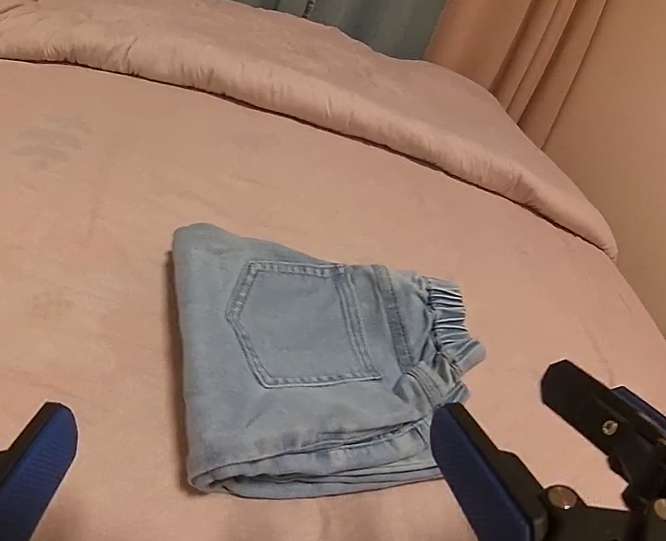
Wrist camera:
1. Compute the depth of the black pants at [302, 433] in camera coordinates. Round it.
I can't spot any black pants.
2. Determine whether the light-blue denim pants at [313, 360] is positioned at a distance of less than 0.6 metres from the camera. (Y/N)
Y
